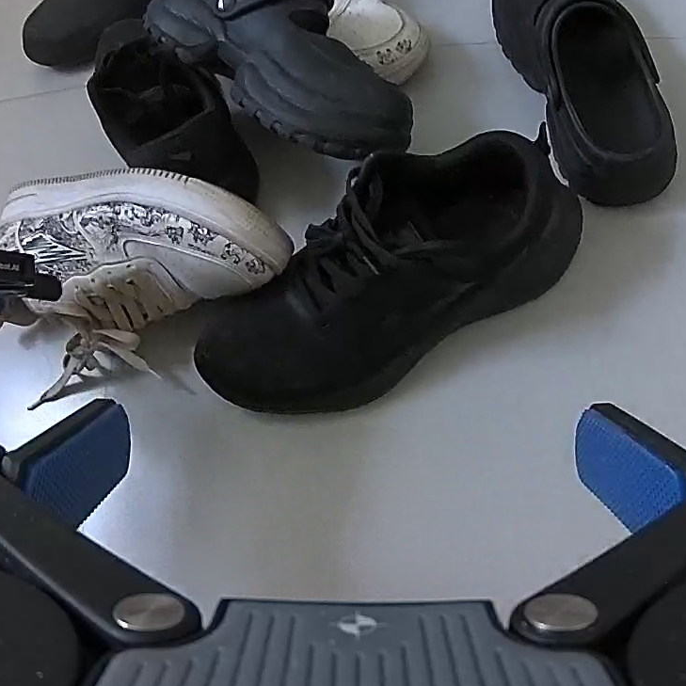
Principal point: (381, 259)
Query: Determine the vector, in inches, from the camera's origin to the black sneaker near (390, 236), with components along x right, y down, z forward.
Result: (0.7, -0.2, 18.0)
